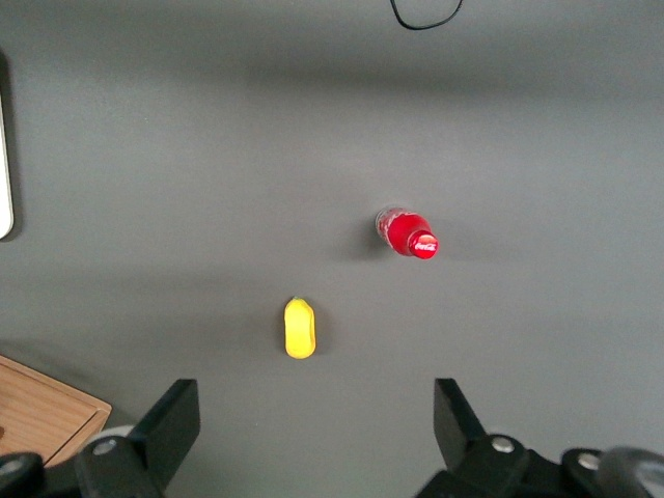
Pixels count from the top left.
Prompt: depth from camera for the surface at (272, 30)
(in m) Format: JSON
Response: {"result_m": 0.541}

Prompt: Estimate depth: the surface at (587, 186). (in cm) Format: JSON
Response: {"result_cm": 60.3}

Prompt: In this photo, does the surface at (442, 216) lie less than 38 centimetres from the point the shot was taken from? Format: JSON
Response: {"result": false}

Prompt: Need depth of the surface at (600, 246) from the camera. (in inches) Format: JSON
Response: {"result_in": 24.5}

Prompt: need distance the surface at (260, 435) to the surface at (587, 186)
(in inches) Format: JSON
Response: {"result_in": 24.4}

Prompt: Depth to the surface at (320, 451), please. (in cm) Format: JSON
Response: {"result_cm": 66.2}

